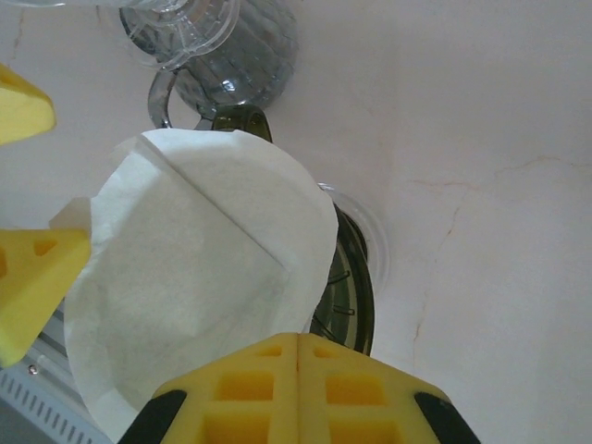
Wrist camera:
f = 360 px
measured depth of point <146, 122>:
13 in
distance camera to point <509, 261>:
10 in
more distant: point <398, 177> or point <80, 98>:
point <80, 98>
